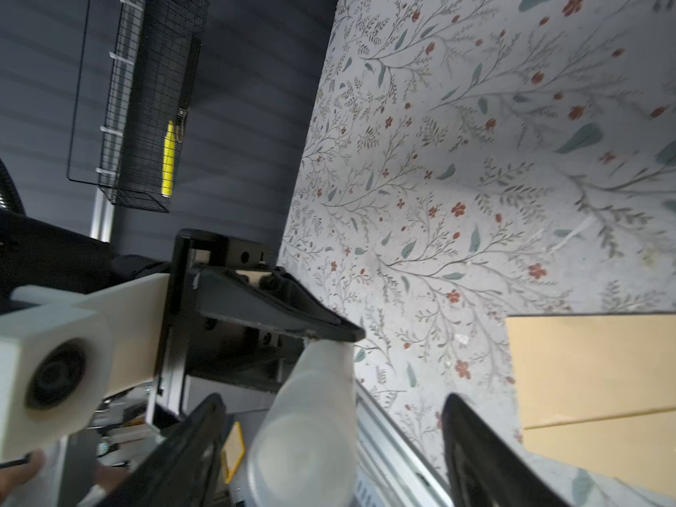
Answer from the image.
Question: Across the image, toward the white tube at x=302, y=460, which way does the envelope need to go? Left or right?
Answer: Left

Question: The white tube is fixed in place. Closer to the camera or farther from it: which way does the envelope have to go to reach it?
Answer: Closer

